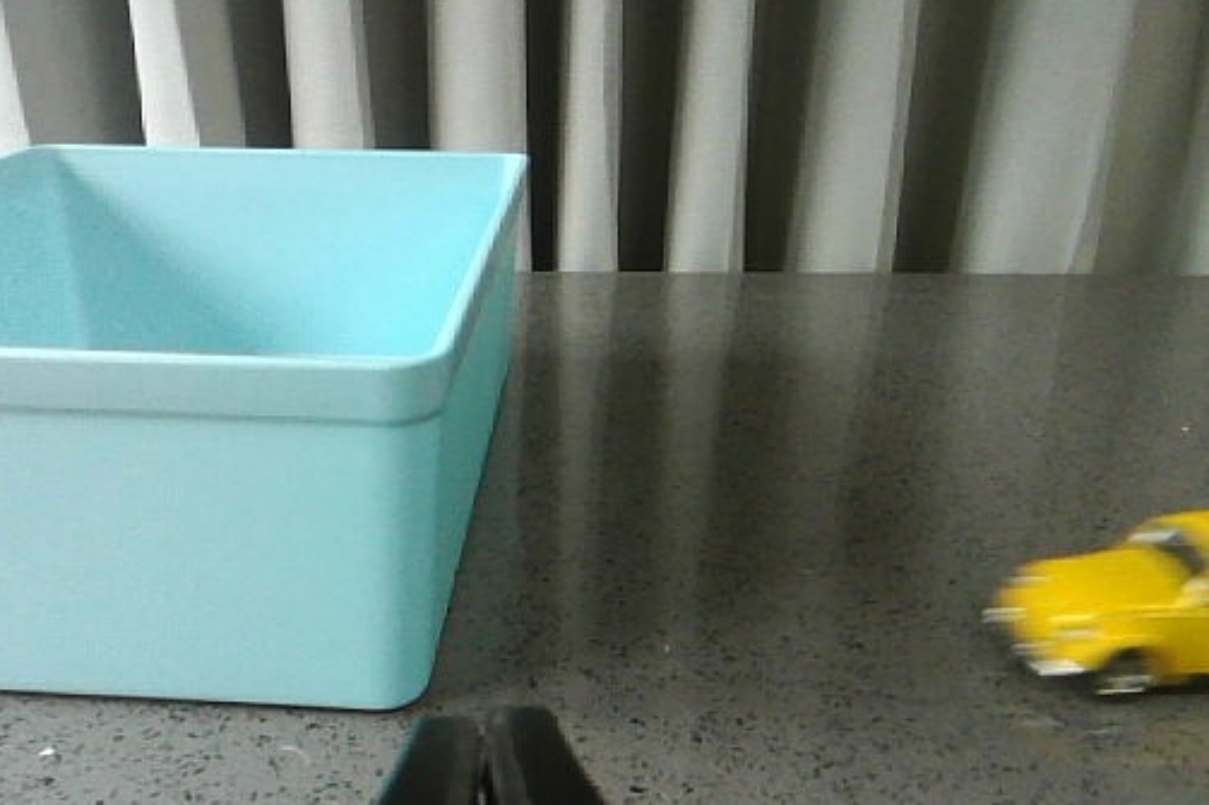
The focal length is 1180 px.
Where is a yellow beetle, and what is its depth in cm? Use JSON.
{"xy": [1171, 604], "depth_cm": 30.8}
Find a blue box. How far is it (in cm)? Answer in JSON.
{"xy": [109, 421], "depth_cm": 27.0}
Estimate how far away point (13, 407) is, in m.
0.272
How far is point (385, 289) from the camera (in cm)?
57.0
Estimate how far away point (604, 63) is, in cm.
71.0
